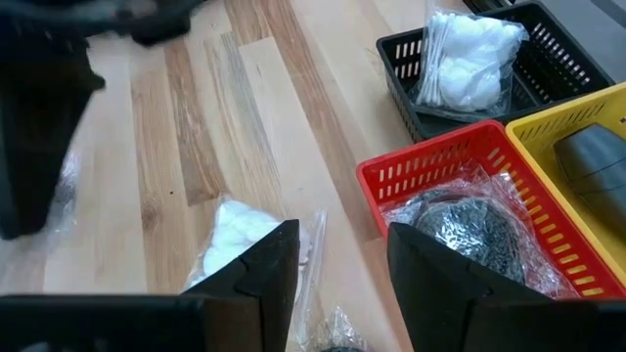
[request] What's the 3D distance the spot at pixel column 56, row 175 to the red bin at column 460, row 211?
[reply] Around 24.1 centimeters, point to point.
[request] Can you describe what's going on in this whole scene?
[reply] A black gripper reaches over a wooden surface with several plastic-bagged items on it. Off to the right are colourful plastic baskets, some with items inside. Another dark piece of equipment looms out of focus at the upper left.
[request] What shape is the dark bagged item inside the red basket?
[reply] It looks rounded.
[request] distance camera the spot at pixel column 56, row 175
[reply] Around 14.5 centimeters.
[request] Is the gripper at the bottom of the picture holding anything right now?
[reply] No, its two black fingers are open with nothing clamped between them.
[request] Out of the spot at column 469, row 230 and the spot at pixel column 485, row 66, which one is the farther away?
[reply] That would be the spot at pixel column 485, row 66.
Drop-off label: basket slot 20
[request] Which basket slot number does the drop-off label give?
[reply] Slot 20
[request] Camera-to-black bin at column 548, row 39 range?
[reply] I'd say 28.1 centimeters.
